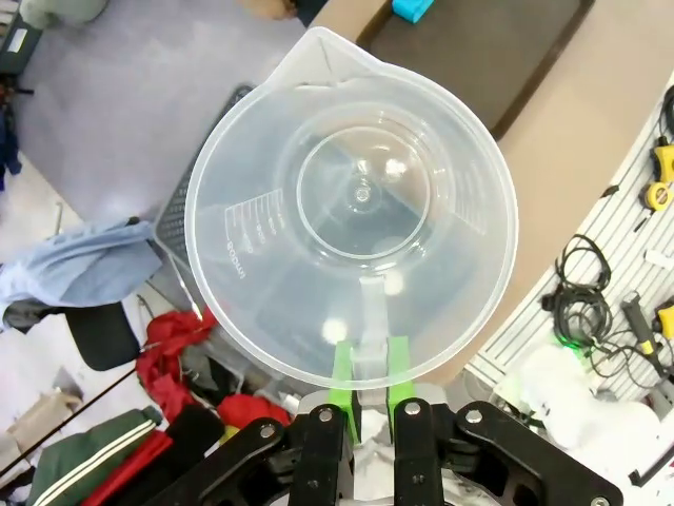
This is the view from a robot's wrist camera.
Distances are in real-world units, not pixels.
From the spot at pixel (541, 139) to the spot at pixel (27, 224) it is 2.9m.
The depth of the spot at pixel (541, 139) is 0.6m.
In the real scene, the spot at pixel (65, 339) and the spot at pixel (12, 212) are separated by 1.0m, point to point.
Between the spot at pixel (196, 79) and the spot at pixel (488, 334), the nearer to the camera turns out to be the spot at pixel (488, 334).
